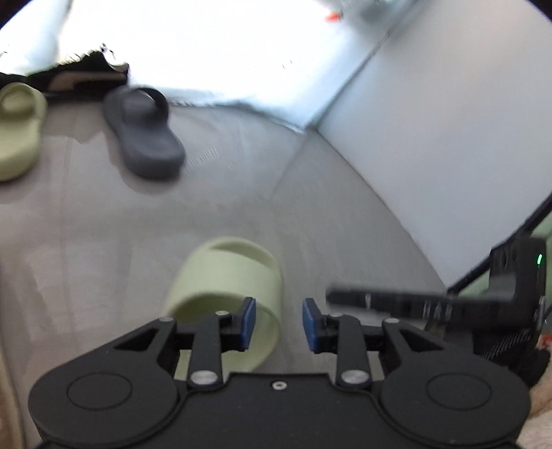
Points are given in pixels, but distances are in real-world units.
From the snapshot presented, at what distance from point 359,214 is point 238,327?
536 mm

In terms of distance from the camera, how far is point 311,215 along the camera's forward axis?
46.6cm

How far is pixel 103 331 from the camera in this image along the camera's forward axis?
17.3 cm

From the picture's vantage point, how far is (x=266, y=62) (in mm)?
548

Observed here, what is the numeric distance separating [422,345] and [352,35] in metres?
0.820

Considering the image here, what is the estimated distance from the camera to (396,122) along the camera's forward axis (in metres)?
0.683

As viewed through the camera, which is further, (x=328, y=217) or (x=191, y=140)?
(x=328, y=217)

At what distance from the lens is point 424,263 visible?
642 mm

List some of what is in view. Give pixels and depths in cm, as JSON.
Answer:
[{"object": "floor", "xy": [310, 193], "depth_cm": 52.6}]

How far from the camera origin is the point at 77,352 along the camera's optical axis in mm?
147

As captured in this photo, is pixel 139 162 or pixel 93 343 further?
pixel 139 162

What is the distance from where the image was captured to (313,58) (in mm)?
599

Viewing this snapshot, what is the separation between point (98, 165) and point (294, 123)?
2.058ft

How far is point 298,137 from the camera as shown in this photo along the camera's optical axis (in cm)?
73.4

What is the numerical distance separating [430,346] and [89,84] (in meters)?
0.587

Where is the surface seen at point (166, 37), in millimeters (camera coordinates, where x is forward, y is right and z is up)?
(389, -250, 436)

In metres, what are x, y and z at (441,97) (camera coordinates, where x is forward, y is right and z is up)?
(0.562, 0.466, 0.411)
